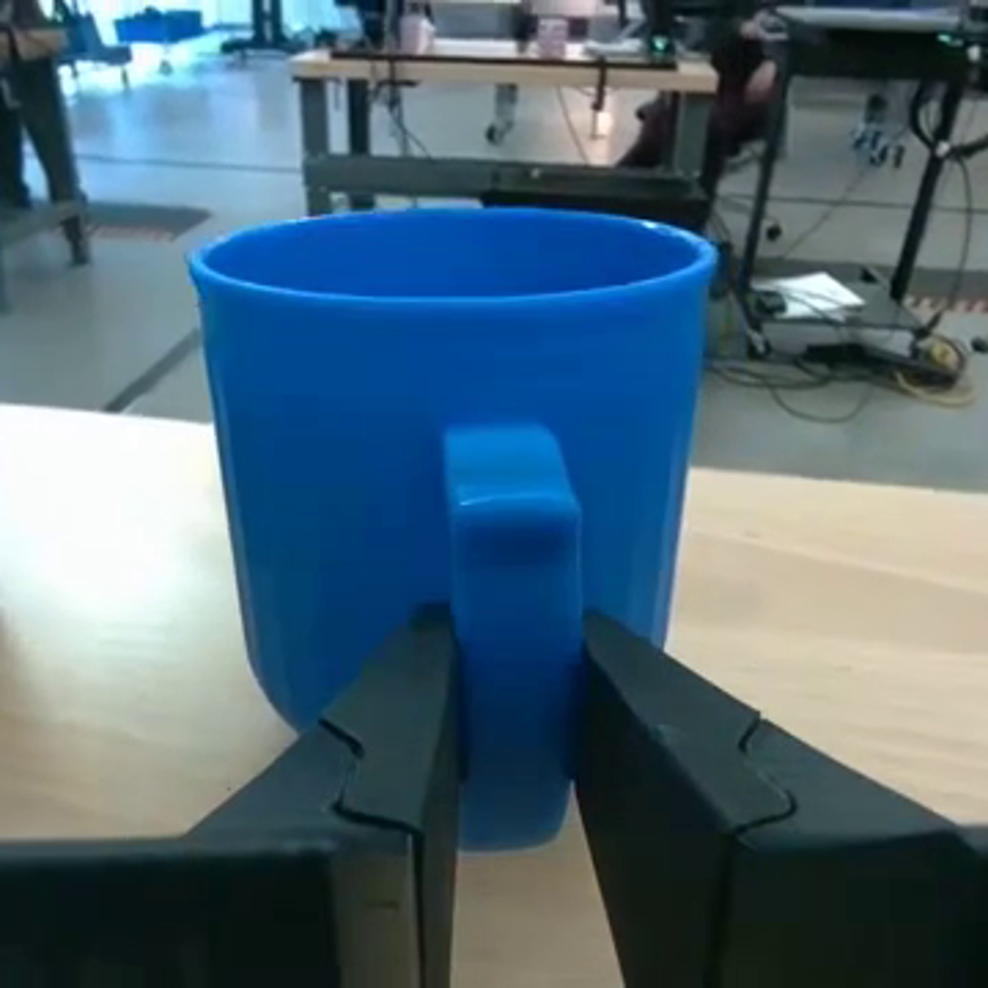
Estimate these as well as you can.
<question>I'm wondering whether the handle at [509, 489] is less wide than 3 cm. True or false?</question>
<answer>true</answer>
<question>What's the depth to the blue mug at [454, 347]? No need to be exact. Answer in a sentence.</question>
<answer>The camera sees the blue mug at [454, 347] at a depth of 11 cm.</answer>
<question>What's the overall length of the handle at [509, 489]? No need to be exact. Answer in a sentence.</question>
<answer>The physical length of the handle at [509, 489] comes to roughly 5 cm.</answer>
